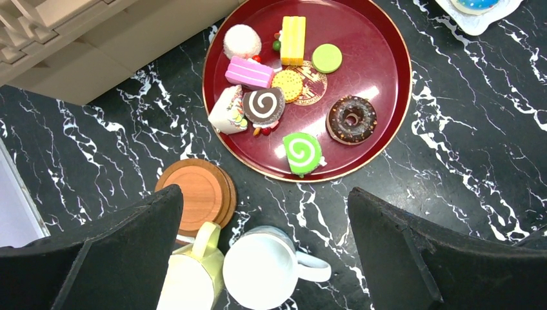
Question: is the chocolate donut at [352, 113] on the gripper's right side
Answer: yes

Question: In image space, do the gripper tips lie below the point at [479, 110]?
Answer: yes

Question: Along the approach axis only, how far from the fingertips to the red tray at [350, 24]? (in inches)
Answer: ~13.7 inches

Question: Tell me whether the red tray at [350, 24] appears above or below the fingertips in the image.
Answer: above

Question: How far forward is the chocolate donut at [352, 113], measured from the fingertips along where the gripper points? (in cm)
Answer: ~21.7 centimeters

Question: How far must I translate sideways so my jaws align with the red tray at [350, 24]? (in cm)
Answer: 12.9 centimeters to the right

